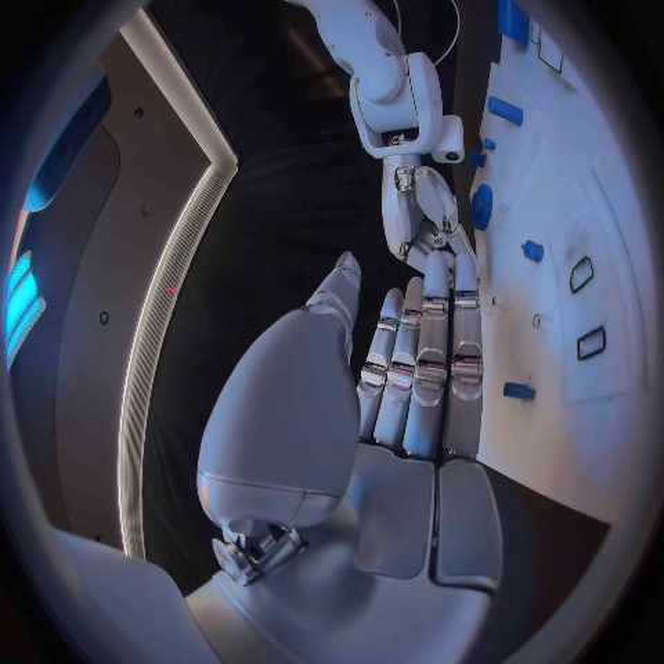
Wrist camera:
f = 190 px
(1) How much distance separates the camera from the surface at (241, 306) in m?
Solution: 0.755
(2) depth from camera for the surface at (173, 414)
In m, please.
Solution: 0.769
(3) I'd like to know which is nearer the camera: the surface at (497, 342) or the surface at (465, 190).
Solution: surface at (497, 342)
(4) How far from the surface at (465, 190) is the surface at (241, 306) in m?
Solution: 0.834
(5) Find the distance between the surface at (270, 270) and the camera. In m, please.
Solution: 0.745
